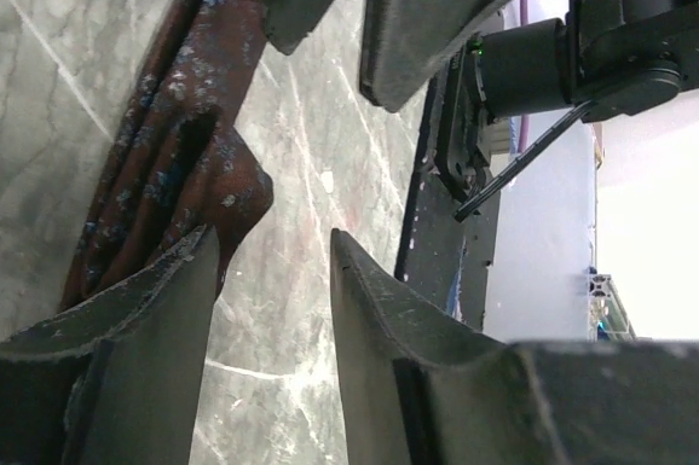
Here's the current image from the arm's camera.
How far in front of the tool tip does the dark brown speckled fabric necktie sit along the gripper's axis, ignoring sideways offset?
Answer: It's 1.6 cm.
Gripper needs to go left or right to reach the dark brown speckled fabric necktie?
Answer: Pretty sure it's left.
